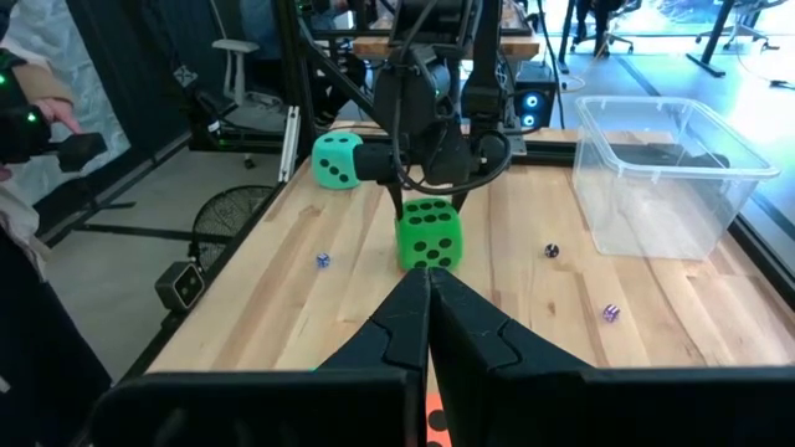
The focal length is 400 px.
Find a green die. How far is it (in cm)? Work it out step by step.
Location: (429, 225)
Edge pixels: (396, 234), (461, 234)
Apparent size = 461 − 396 = 65 px
True size ≈ 8.2 cm
Distance = focal length × true size ÷ apparent size = 400 × 8.2 ÷ 65 = 50.5 cm
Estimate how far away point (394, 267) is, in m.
0.563
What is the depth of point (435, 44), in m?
0.403
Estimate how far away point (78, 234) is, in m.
2.064
